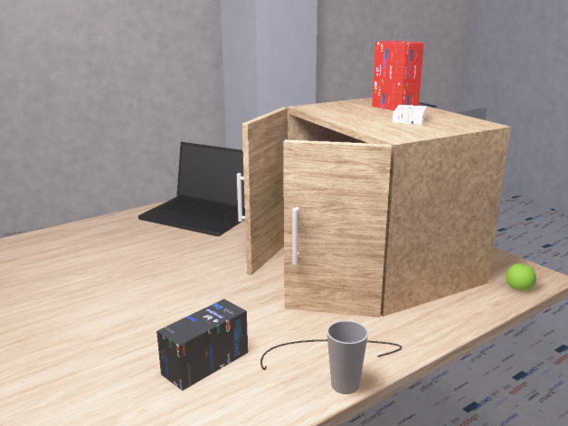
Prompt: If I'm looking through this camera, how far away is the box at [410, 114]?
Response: Looks like 1.27 meters.

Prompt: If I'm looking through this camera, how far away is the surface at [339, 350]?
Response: Looks like 0.97 meters.

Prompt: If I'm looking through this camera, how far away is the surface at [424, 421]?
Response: Looks like 2.00 meters.

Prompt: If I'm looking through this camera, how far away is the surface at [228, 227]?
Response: Looks like 1.69 meters.

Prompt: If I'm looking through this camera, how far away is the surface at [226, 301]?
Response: Looks like 1.12 meters.

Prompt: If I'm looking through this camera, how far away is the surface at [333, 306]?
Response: Looks like 1.25 meters.

